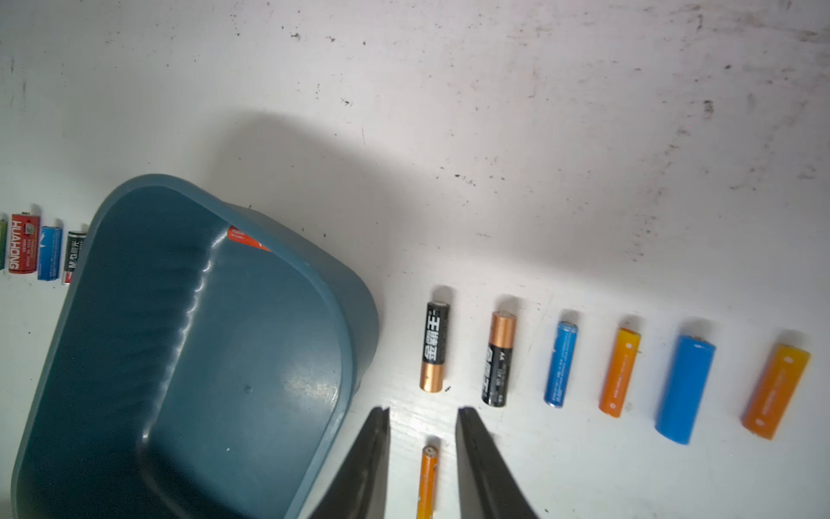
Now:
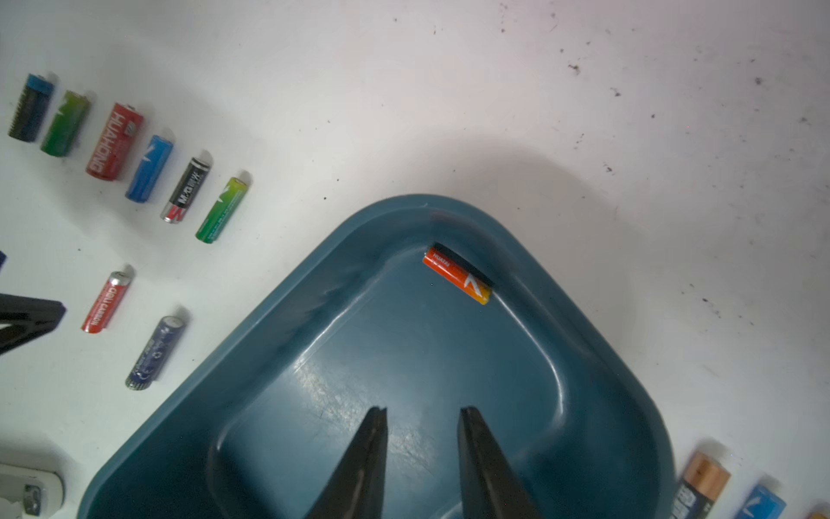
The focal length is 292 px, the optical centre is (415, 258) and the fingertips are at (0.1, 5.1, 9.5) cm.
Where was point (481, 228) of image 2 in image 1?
[164, 187]
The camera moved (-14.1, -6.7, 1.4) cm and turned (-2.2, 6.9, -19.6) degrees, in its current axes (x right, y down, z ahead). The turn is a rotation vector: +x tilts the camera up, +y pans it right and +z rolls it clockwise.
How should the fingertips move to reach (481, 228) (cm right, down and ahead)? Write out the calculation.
Same point in image 1: (164, 187)
Lens distortion: small
With the camera's turn undone = (164, 187) rotated by (2.2, -6.9, 19.6) degrees = (139, 68)
Shift in x = 139 - 481 = -342 px
Pixels from centre = 139 - 415 = -276 px
Depth = (focal length × move right - pixels from centre × move ahead) / shift = (292 × (-14.1) - (-276) × 1.4) / (-342) = (-4117.2 - (-386.4)) / (-342) = -3730.8 / (-342) = 10.9 cm
Right of the camera = (x - centre x) × depth / focal length = (481 - 415) × 10.9 / 292 = 2.5 cm
Down from the camera = (y - centre y) × depth / focal length = (228 - 258) × 10.9 / 292 = -1.1 cm
From the fingertips = (right, down, depth) - fingertips = (2.5, -1.1, 10.9) - (0.1, 5.1, 9.5) = (2.4, -6.2, 1.4) cm
If I closed now, would that point be between the fingertips? no
